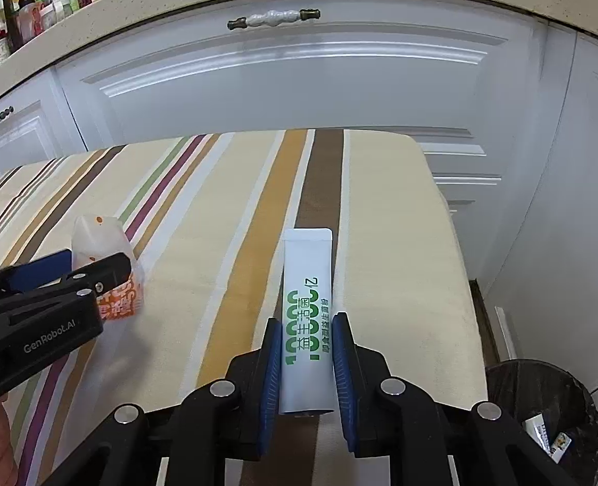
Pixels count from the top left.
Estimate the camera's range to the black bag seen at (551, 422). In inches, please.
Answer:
Close to 12 in.
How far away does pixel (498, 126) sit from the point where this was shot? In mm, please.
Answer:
I'd estimate 432 mm.
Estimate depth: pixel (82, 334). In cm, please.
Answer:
Looks like 10 cm.
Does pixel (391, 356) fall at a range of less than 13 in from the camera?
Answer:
Yes.
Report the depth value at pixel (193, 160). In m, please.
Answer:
Roughly 0.31 m.
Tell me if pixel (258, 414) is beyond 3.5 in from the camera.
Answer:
No.
